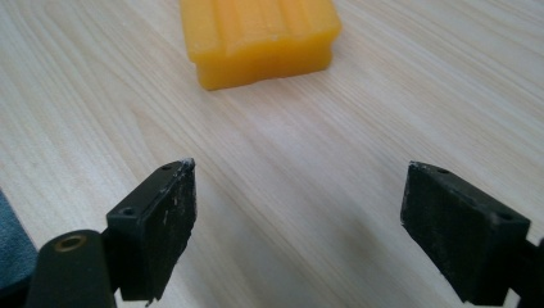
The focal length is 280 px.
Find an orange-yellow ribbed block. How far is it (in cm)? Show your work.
Pixel: (257, 40)
Endpoints: (186, 44), (330, 44)
Size in pixels = 330 - 186 = 144 px
Actual size: about 6.7 cm
Depth = focal length * actual size / size in pixels = 280 * 6.7 / 144 = 13.0 cm
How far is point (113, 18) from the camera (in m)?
0.169
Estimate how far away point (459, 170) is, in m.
0.136
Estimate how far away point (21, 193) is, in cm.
13.0
